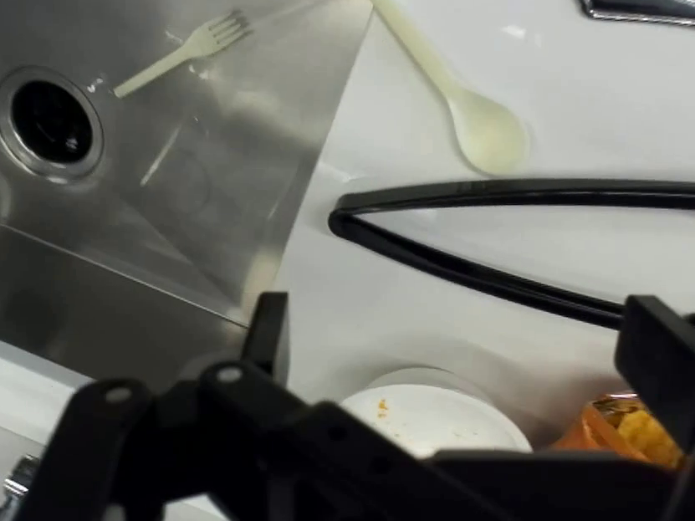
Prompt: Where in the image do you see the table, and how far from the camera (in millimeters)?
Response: x=635, y=114, 335 mm

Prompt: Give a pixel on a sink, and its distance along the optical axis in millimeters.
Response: x=158, y=222, 655 mm

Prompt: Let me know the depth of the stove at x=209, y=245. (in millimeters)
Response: There isn't a stove in this view.

